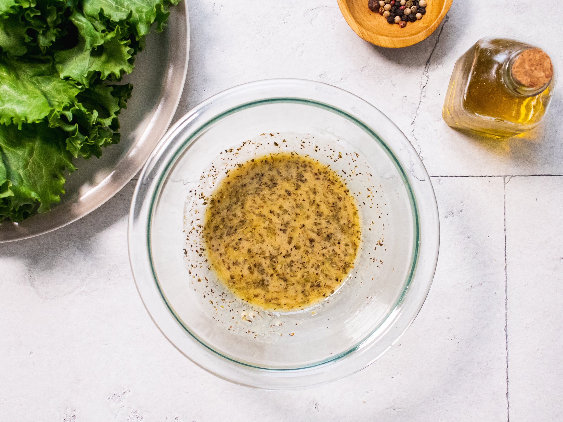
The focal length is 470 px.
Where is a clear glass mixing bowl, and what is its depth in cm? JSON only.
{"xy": [376, 261], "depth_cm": 35.2}
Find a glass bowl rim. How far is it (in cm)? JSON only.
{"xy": [185, 140], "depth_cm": 32.3}
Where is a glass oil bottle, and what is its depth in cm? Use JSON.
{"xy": [499, 88], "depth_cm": 32.1}
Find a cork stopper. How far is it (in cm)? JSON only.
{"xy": [532, 68], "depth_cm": 30.6}
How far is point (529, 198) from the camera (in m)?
0.376
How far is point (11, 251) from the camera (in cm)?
37.8
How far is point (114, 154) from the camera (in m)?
0.355
